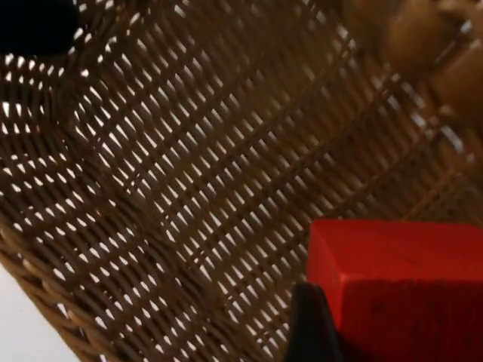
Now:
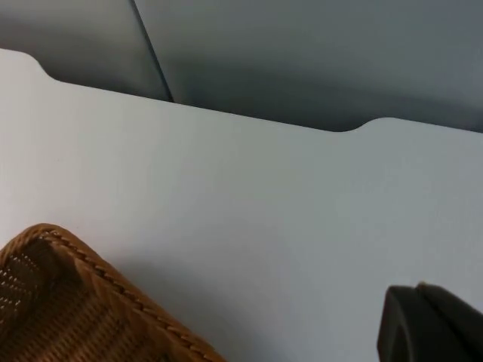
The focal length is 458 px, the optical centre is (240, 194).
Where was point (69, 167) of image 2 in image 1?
out of view
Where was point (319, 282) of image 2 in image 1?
out of view
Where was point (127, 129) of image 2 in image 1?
out of view
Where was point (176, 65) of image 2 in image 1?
out of view
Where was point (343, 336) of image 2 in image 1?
out of view
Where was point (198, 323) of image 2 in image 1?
out of view
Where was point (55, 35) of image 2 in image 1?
out of view
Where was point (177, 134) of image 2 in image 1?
out of view
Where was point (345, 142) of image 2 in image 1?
out of view
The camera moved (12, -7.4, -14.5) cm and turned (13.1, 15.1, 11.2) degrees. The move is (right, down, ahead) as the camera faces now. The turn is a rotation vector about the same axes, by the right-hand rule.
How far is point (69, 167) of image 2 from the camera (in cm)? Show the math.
In image 1: out of view, so can't triangulate
Depth by eye ~ 50.9 cm
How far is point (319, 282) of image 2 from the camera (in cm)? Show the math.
In image 1: out of view, so can't triangulate
Depth by eye ~ 45.7 cm
